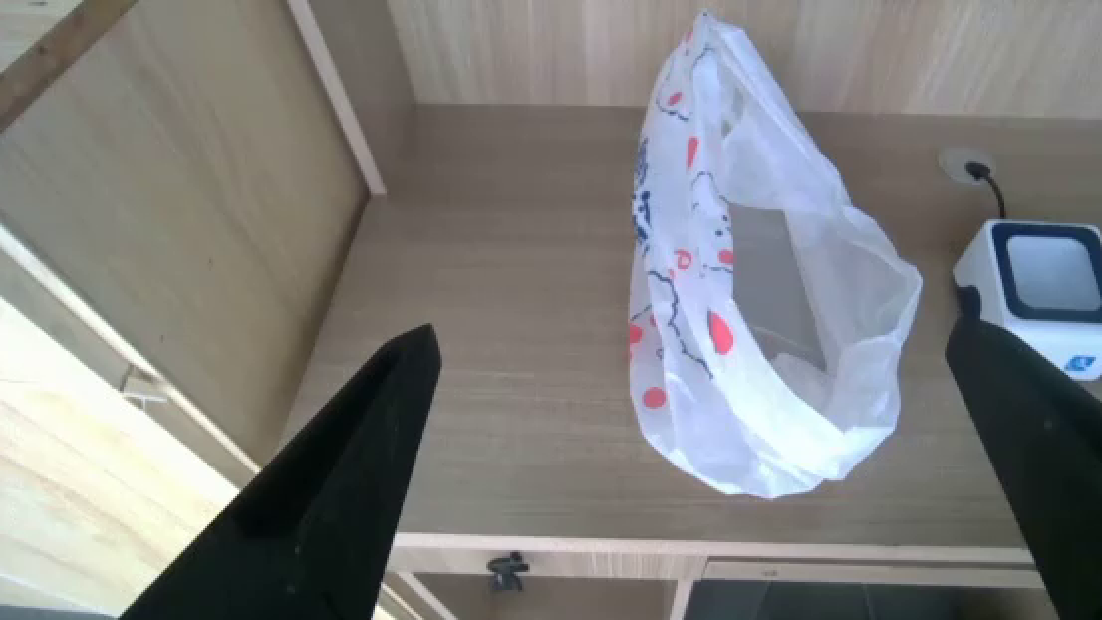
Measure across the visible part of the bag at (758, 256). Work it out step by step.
True span ≈ 19.8 cm
Opposite edges: (637, 253), (903, 261)
Span in pixels = √((903 − 637)² + (261 − 253)²) = 266 px
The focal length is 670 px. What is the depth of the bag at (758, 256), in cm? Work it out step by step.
Distance from the camera = focal length × true span ÷ span in pixels = 670 × 19.8 ÷ 266 = 49.9 cm
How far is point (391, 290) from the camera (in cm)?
57.3
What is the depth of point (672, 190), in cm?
47.4
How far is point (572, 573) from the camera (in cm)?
55.4
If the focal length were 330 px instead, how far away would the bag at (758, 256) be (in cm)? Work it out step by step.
Distance from the camera = focal length × true span ÷ span in pixels = 330 × 19.8 ÷ 266 = 24.6 cm
